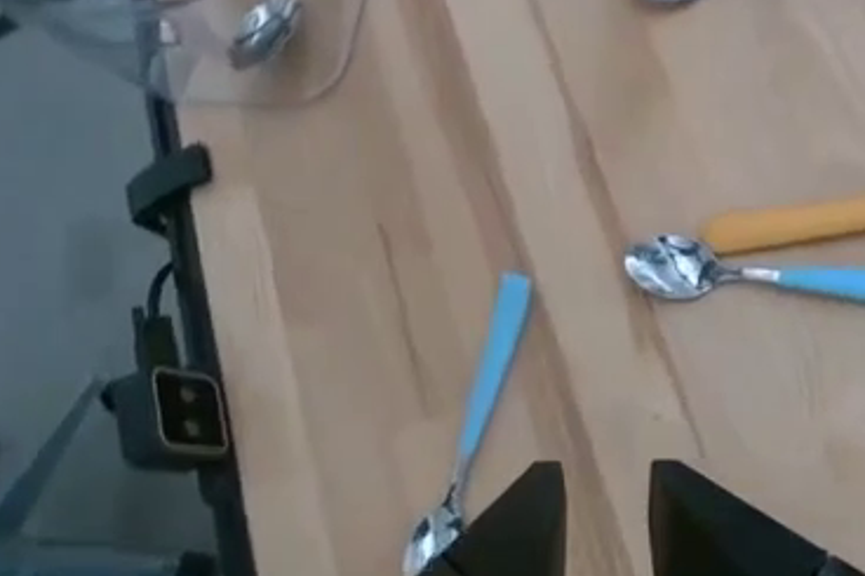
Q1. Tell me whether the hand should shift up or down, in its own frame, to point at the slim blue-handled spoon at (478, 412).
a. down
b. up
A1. a.

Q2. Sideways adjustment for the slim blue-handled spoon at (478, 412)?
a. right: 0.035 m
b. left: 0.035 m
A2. b.

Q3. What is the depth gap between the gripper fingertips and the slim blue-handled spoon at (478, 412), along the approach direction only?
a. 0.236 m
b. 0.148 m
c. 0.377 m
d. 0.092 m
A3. a.

